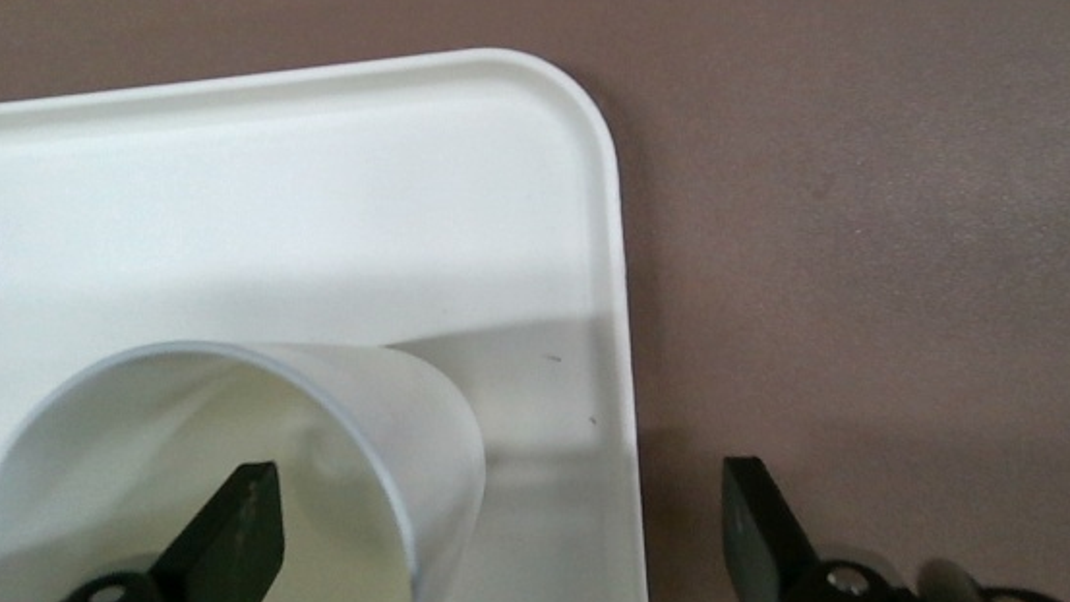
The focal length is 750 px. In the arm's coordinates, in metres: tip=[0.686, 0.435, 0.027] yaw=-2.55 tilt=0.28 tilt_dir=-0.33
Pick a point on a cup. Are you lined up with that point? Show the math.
Cup: at (372, 436)
Spot straight below the gripper: (501, 471)
Error right in the picture ≈ -0.010 m
Error up in the picture ≈ 0.018 m
Picture right, in the arm's axes = (cos(yaw), sin(yaw)) = (cos(-2.55), sin(-2.55)) = (-0.830, -0.558)
Picture up, in the arm's axes = (-sin(yaw), cos(yaw)) = (0.558, -0.830)
Move = error right × picture right + error up × picture up = -0.010 × (-0.830, -0.558) + 0.018 × (0.558, -0.830) = (0.018, -0.009) m
Goal = tip + move = (0.686, 0.435) + (0.018, -0.009) = (0.704, 0.426) m
Length of the move = √(0.018² + (-0.009)²) = 0.02012 m
Lined up (within 0.02 m)? 0.02012 ≥ 0.02, so no
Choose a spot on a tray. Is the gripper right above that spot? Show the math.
Tray: at (418, 204)
Spot straight below the gripper: (501, 471)
Error right in the picture ≈ -0.027 m
Error up in the picture ≈ 0.062 m
Picture right, in the arm's axes = (cos(yaw), sin(yaw)) = (cos(-2.55), sin(-2.55)) = (-0.830, -0.558)
Picture up, in the arm's axes = (-sin(yaw), cos(yaw)) = (0.558, -0.830)
Move = error right × picture right + error up × picture up = -0.027 × (-0.830, -0.558) + 0.062 × (0.558, -0.830) = (0.057, -0.036) m
Goal = tip + move = (0.686, 0.435) + (0.057, -0.036) = (0.743, 0.399) m
Length of the move = √(0.057² + (-0.036)²) = 0.067 m
Lined up (within 0.02 m)? 0.067 ≥ 0.02, so no
